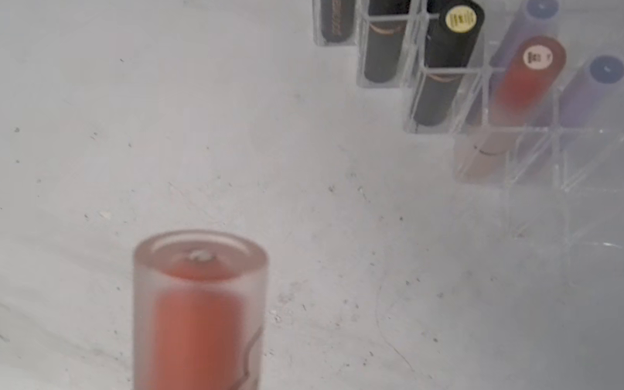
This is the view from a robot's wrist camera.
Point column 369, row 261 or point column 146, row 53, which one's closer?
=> Point column 369, row 261.
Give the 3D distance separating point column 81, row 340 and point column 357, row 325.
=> 167 millimetres.
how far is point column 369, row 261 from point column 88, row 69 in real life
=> 234 millimetres.
